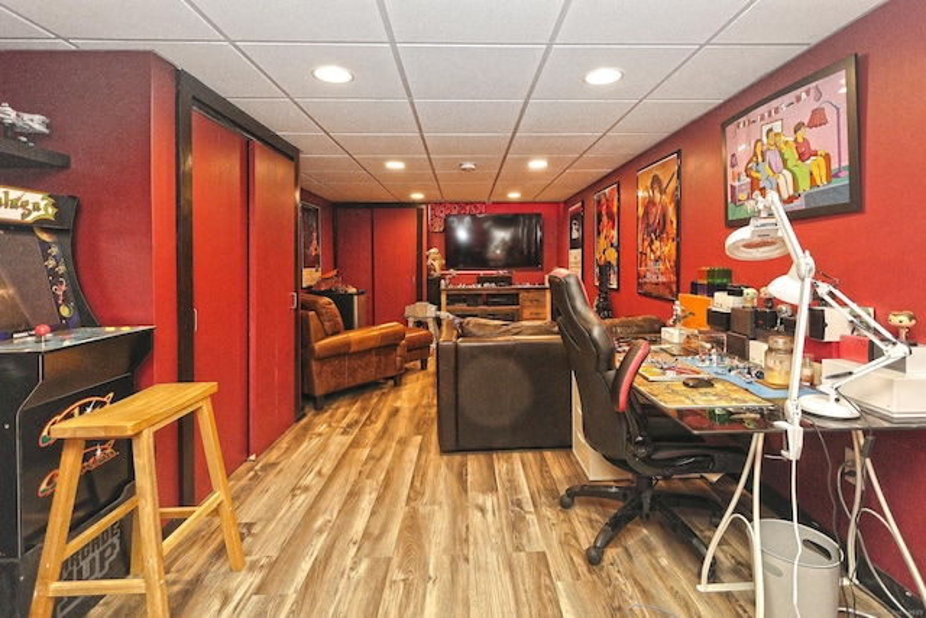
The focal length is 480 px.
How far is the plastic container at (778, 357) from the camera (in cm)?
193.7
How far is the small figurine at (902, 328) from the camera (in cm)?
172.2
